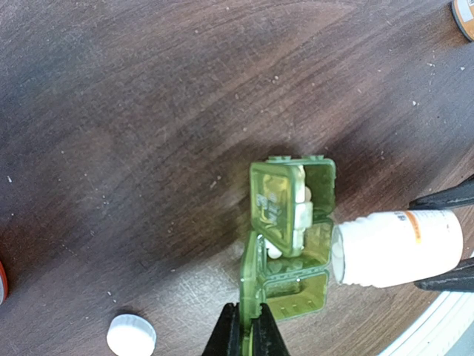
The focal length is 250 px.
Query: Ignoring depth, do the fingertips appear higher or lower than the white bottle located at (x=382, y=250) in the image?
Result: lower
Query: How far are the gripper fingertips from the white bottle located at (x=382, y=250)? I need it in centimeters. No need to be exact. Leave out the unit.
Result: 6
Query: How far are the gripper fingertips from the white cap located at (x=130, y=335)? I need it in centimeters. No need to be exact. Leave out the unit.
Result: 8
